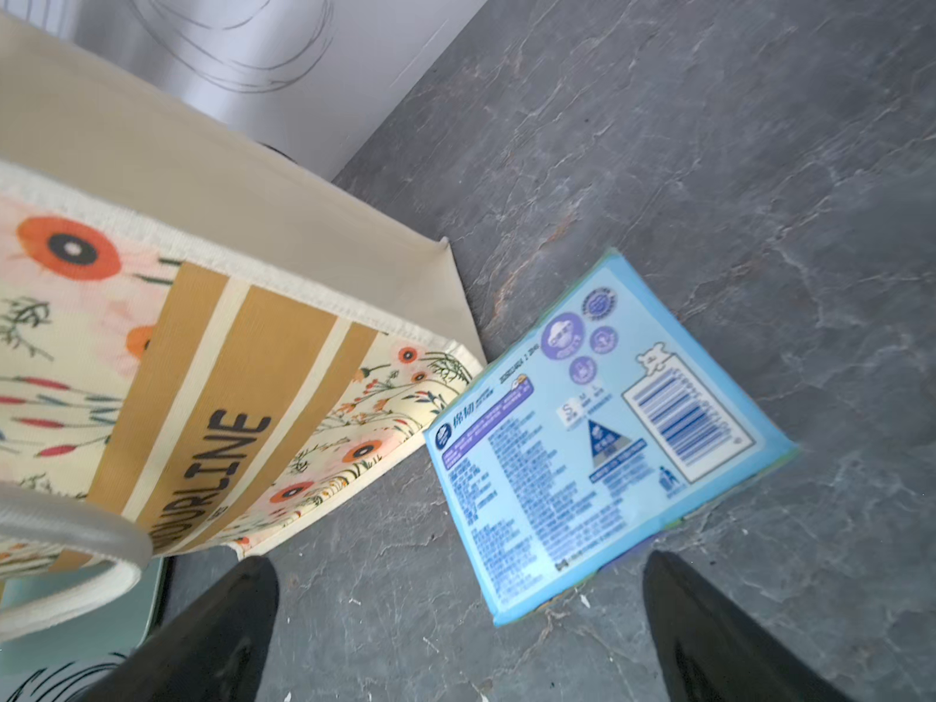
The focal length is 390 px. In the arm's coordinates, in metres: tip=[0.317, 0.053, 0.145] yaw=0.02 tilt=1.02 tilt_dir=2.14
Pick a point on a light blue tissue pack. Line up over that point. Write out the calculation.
Light blue tissue pack: at (605, 430)
Where the gripper would land: (595, 549)
Error right in the image ~ 0.012 m
Error up in the image ~ 0.042 m
Image right, in the arm's axes = (cos(yaw), sin(yaw)) = (cos(0.02), sin(0.02)) = (1.000, 0.020)
Image up, in the arm's axes = (-sin(yaw), cos(yaw)) = (-0.020, 1.000)
Move = error right * image right + error up * image up = 0.012 * (1.000, 0.020) + 0.042 * (-0.020, 1.000) = (0.011, 0.042) m
New position = tip + move = (0.317, 0.053) + (0.011, 0.042) = (0.328, 0.095) m
Distance to move = sqrt(0.011**2 + 0.042**2) = 0.043 m
Already lined up (within 0.02 m)? 0.043 >= 0.02, so no
